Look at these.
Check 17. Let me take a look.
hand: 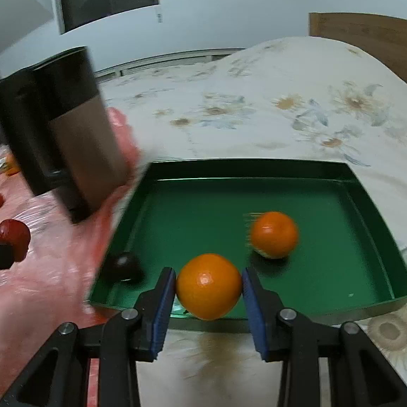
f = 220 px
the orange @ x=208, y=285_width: 1.4 in.
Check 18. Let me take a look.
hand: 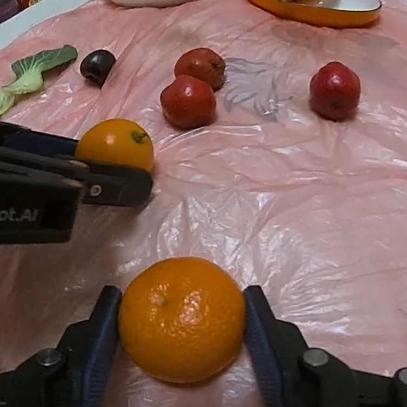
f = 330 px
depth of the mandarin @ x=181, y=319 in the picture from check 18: 3.9 in.
